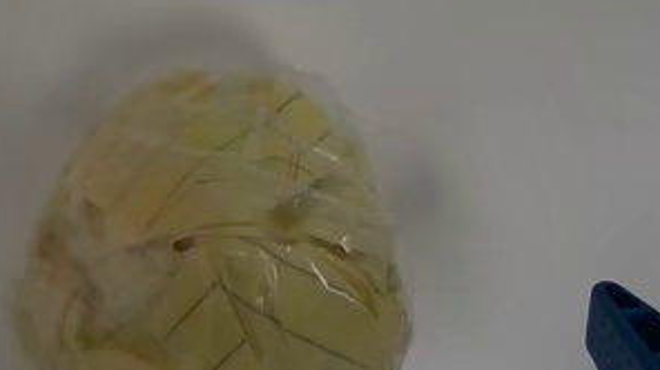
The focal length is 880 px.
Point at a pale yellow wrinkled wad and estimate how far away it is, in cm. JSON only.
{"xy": [215, 293], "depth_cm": 11.6}
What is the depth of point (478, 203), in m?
0.18
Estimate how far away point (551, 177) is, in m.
0.19
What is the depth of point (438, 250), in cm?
18.2
